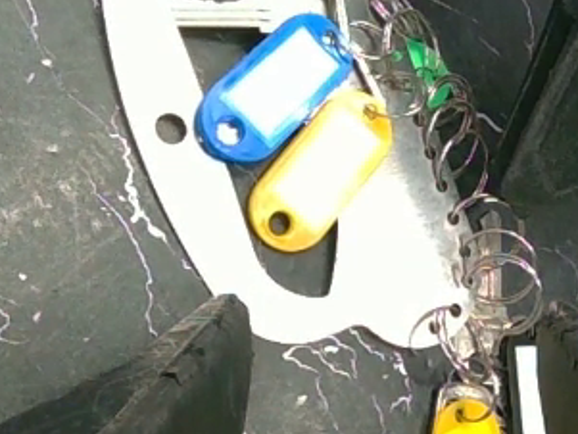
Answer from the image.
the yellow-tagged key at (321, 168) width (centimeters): 2.2
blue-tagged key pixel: (273, 87)
